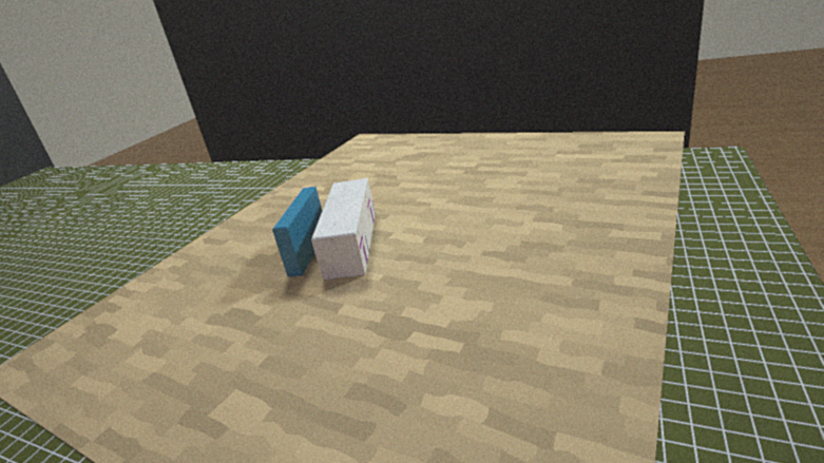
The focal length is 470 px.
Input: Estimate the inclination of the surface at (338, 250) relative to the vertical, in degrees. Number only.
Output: 0
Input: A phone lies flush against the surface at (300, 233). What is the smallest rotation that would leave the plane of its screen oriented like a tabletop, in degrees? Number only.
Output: 90
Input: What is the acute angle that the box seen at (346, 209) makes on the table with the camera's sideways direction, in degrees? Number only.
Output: 90
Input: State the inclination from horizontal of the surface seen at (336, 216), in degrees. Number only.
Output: 0
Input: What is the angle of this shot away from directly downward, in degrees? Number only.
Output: 61
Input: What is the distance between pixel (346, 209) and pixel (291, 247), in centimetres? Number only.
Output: 4.4
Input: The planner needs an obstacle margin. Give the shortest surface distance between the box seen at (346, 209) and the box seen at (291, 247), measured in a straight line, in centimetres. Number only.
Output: 0.9
